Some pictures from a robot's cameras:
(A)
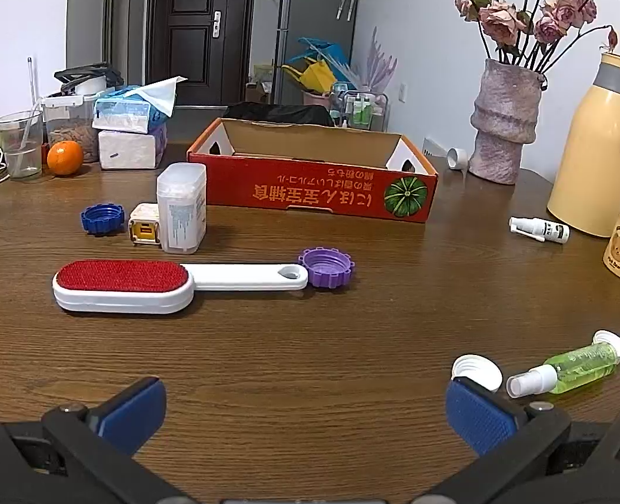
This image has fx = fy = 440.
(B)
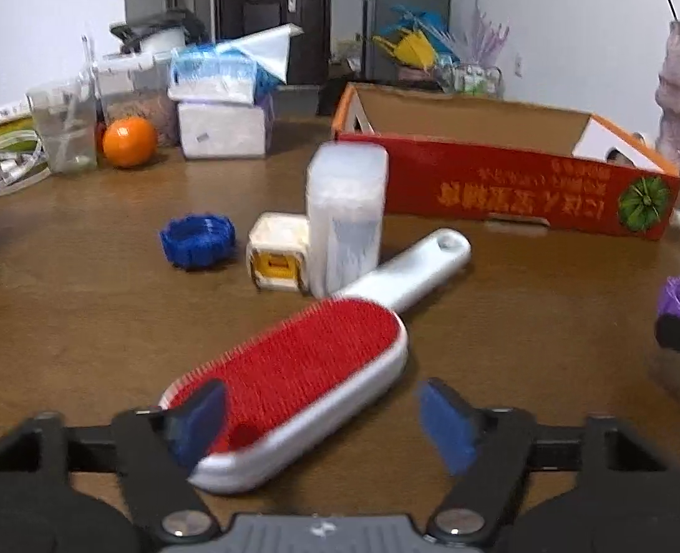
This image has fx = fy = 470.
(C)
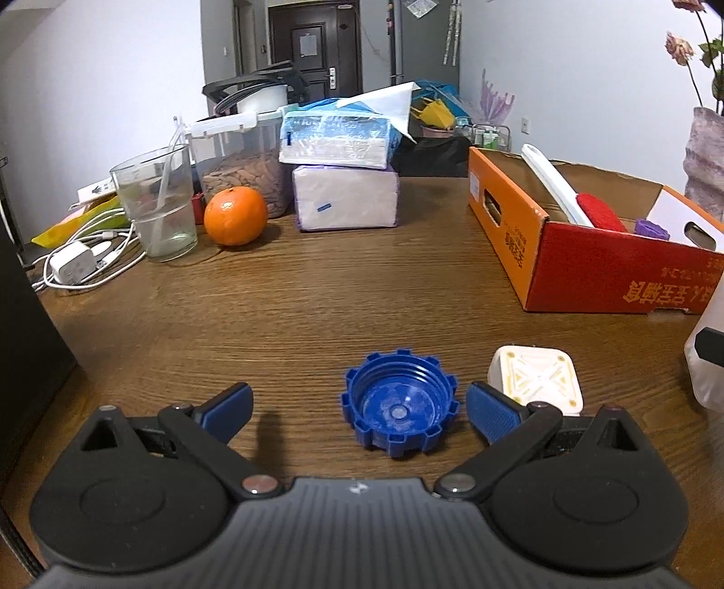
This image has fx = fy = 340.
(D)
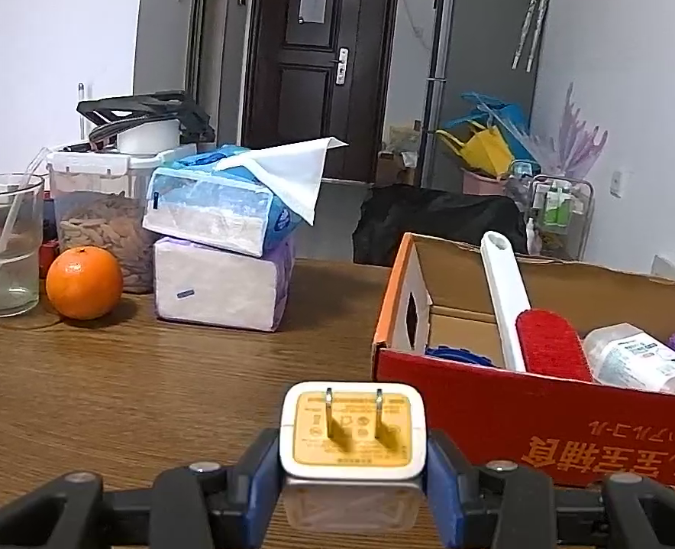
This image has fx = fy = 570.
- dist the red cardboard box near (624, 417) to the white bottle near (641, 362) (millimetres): 105
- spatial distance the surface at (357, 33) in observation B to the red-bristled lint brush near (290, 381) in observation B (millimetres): 4775
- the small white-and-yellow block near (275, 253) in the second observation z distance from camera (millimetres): 289
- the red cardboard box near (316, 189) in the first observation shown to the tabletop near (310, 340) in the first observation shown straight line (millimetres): 259
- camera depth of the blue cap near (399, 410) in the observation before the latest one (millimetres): 155
